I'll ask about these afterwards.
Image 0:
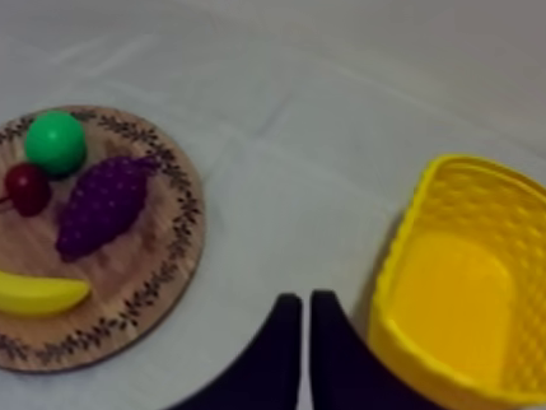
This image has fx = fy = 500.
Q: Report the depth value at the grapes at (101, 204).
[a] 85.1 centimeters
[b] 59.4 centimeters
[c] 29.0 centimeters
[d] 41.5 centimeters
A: [d]
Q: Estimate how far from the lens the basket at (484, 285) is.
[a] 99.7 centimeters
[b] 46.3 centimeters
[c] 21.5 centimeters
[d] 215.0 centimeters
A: [b]
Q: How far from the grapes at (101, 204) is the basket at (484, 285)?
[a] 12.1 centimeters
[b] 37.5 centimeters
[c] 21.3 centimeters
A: [b]
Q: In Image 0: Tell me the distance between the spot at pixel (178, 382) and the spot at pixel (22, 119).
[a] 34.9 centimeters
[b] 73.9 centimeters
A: [a]
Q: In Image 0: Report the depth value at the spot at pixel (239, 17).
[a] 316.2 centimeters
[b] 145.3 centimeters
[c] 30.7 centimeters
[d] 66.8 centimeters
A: [d]
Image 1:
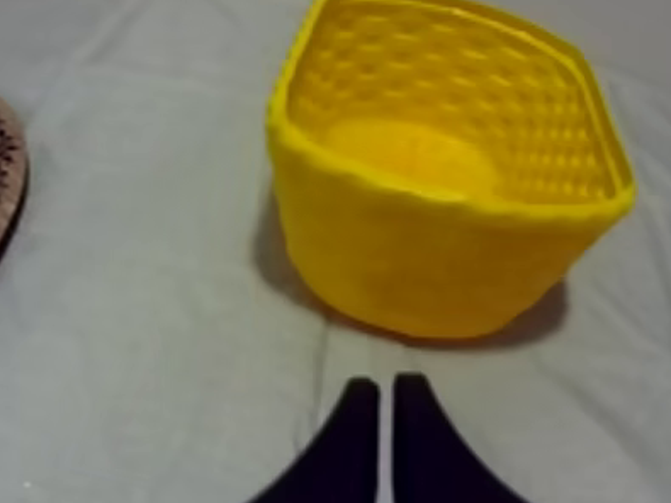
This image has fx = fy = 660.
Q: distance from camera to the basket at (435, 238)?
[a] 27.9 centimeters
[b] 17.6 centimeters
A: [a]
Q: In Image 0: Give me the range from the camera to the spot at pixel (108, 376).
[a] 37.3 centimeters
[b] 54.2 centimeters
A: [a]
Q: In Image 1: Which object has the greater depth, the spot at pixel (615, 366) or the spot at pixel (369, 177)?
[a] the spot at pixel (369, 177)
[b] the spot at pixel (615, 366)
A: [b]
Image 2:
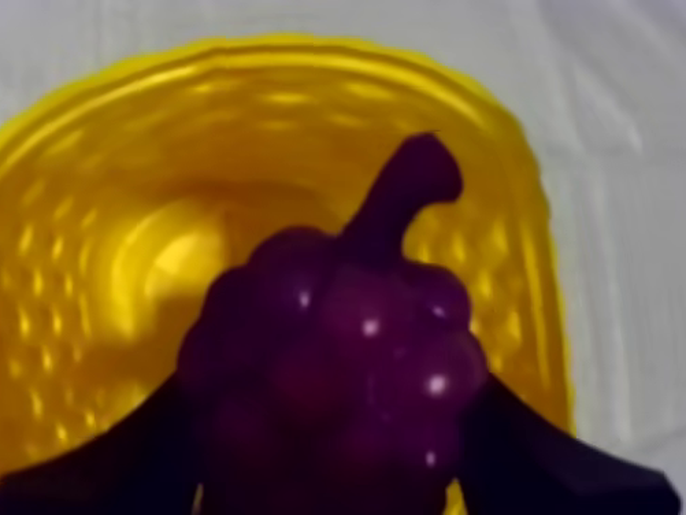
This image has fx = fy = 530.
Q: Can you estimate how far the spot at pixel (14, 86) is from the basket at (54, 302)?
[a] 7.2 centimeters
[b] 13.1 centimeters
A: [b]
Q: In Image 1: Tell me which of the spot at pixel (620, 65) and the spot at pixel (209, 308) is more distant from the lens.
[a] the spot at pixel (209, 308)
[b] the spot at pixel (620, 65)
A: [b]
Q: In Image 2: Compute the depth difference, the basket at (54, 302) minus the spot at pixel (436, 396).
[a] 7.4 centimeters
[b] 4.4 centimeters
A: [a]
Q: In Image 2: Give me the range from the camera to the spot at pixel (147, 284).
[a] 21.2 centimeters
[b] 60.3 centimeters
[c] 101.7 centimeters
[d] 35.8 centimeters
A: [a]
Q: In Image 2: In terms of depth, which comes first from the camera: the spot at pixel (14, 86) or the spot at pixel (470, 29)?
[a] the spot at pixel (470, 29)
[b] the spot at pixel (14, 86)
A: [b]
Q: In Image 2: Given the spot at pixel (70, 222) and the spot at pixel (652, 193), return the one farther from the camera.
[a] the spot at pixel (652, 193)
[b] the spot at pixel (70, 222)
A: [a]
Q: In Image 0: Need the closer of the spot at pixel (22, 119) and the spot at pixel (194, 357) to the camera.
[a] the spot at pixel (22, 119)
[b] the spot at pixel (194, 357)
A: [b]
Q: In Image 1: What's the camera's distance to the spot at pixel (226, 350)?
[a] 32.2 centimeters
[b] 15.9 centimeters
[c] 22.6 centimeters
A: [a]
